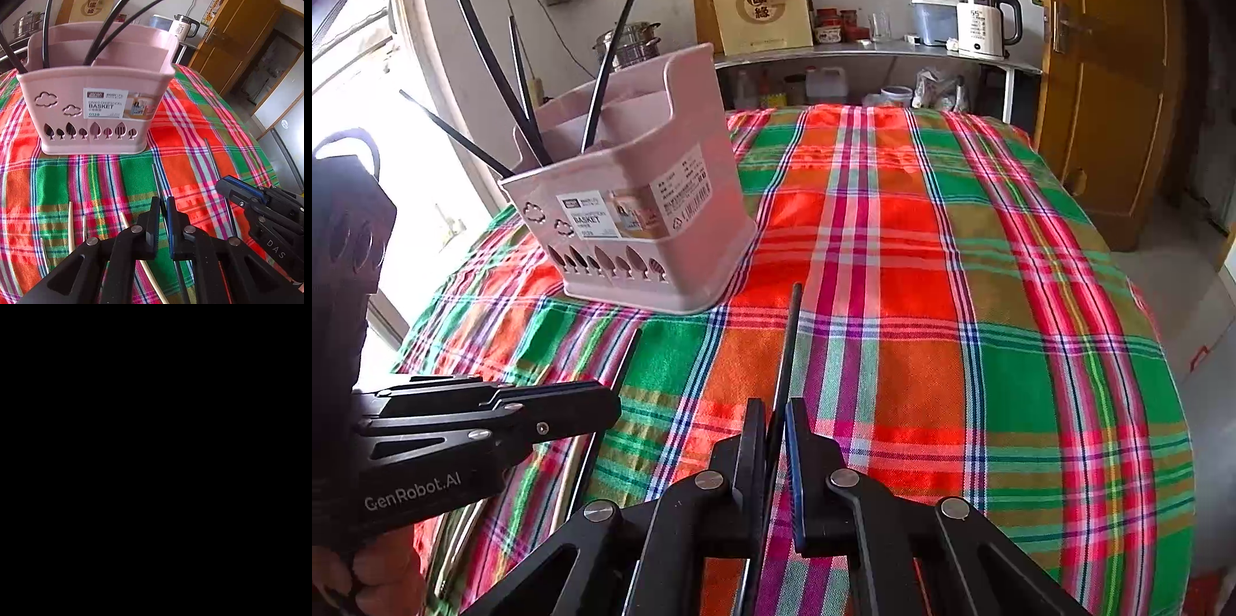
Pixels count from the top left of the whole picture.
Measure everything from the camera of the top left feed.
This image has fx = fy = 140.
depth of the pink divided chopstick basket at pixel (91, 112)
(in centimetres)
12.2 cm.
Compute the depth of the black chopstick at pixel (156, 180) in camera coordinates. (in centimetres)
16.6 cm.
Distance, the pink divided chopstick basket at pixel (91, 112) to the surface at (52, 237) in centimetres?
12.9 cm.
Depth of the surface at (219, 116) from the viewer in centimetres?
30.6 cm.
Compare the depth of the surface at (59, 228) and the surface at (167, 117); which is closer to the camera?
The surface at (59, 228).
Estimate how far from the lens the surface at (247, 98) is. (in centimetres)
279.8 cm.
